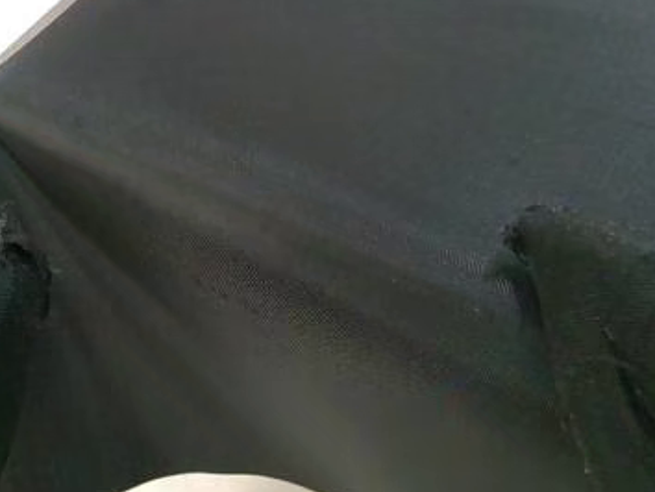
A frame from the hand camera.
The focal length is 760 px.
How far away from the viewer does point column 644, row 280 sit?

81 millimetres

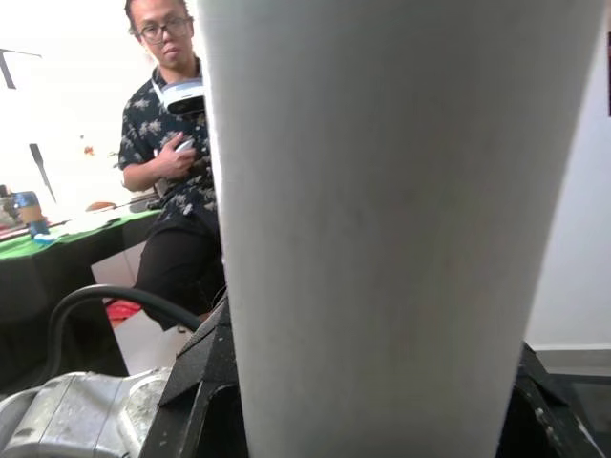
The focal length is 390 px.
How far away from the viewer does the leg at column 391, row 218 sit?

46 millimetres

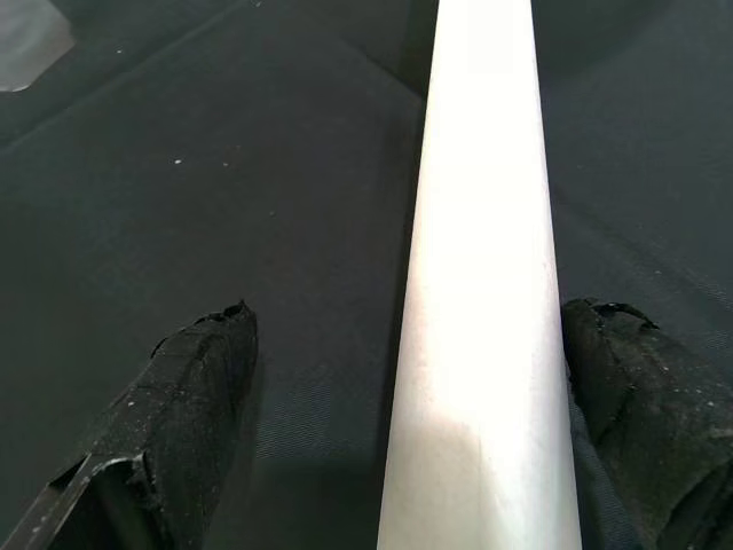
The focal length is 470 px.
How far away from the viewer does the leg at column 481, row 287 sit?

93 millimetres

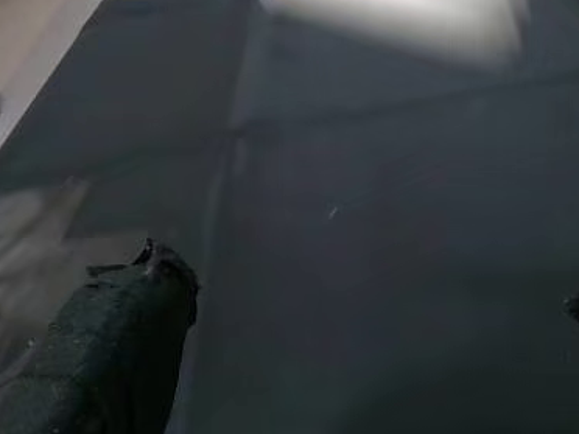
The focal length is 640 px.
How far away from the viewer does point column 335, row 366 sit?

239 millimetres

